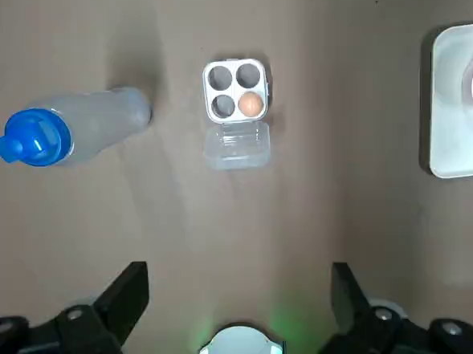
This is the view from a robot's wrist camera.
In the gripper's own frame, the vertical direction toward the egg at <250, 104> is up.
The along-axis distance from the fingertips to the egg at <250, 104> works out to 373 mm.
